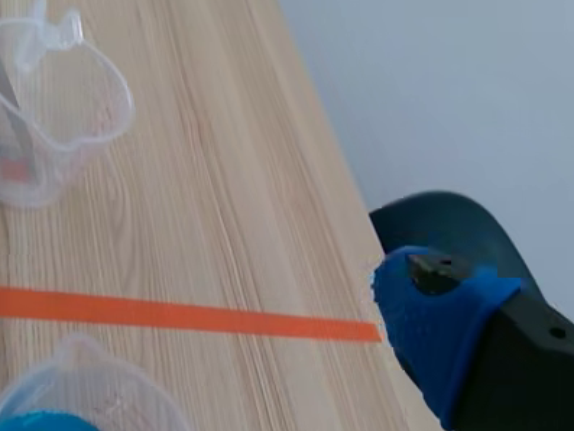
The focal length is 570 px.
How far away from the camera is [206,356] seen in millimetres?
390

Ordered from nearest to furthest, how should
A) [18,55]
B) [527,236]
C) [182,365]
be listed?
[18,55]
[182,365]
[527,236]

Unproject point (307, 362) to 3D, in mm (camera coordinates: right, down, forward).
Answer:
(16, 119, 455)

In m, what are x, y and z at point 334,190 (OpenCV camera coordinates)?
(0.052, -0.027, 0.641)

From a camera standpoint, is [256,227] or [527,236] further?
[527,236]

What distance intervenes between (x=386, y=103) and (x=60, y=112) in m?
0.774

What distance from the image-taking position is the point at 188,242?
444mm

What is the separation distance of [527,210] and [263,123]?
0.636 metres

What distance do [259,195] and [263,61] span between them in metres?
0.236

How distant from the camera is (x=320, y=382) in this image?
1.483 ft

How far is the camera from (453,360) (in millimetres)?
100

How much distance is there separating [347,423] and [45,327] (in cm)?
24.9

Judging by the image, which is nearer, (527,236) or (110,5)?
(110,5)

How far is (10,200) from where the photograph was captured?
341 mm

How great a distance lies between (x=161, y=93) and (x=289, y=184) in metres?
0.158

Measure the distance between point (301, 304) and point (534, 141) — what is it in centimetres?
70.2

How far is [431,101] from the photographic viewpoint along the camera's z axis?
3.426 feet

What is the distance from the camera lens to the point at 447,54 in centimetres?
100.1

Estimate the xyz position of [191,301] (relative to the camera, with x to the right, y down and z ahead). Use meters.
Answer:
(-0.070, 0.064, 0.411)

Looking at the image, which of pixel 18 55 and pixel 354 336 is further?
pixel 354 336

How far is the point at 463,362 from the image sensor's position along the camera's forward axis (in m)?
0.098

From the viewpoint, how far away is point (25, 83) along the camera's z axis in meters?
0.357

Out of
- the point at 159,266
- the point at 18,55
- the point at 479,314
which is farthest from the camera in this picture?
the point at 159,266
